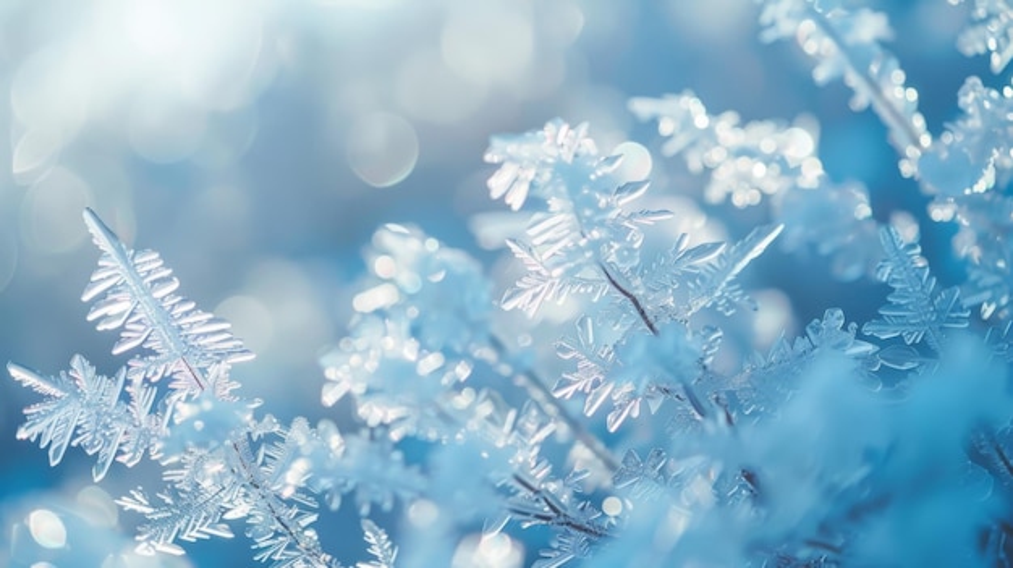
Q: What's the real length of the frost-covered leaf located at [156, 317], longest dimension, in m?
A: 0.018 m
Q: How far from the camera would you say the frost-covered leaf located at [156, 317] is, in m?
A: 0.092 m
